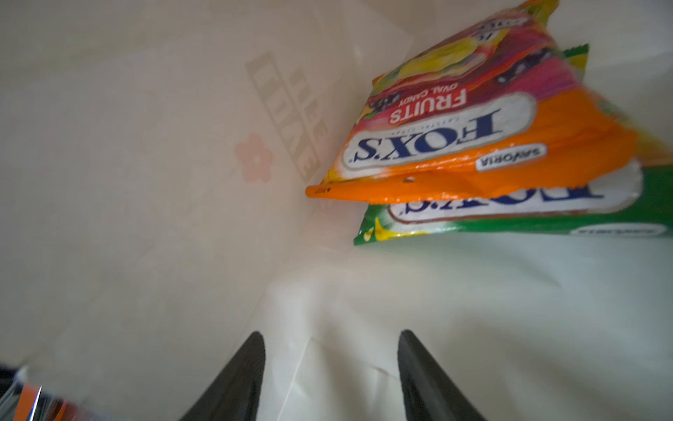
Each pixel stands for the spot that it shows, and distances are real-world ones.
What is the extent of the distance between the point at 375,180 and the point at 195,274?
98 mm

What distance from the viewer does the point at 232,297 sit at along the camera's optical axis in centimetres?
11.9

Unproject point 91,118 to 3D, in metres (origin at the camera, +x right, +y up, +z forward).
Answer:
(-0.078, 0.027, 0.076)

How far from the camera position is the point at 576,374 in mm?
93

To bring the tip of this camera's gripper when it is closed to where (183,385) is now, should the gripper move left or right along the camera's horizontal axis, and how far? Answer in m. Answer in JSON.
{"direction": "left", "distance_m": 0.060}

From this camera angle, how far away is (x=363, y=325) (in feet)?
0.397

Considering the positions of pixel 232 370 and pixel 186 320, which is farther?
pixel 186 320

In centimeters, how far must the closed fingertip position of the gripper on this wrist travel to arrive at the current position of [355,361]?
2.9

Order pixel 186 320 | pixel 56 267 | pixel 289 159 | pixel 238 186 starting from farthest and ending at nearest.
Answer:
pixel 289 159, pixel 238 186, pixel 186 320, pixel 56 267

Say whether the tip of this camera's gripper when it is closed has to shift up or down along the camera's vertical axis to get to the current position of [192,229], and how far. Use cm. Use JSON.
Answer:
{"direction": "up", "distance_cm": 4.2}

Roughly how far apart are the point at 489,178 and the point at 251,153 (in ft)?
0.378

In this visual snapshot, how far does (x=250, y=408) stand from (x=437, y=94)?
0.172 metres

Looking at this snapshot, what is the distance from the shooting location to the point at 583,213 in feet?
0.306

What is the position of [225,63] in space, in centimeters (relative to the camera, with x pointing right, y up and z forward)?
(-5.3, 6.7, 11.7)

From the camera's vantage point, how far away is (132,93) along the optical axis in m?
0.086

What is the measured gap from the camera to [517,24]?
0.144 m

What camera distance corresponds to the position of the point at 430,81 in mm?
155

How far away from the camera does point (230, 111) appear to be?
0.118m

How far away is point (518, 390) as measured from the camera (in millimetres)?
95

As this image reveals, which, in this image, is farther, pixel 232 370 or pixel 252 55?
pixel 252 55

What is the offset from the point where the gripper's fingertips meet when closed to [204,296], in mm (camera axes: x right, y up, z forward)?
(-56, 13, 12)

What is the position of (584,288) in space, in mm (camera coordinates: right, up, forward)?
(116, -34, 108)

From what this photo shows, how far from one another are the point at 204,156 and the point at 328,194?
6.8 centimetres

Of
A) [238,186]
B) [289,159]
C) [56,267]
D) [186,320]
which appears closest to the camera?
[56,267]

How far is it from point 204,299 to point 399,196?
0.333 feet

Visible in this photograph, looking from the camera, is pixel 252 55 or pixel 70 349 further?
pixel 252 55

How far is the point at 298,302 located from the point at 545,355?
11.4 cm
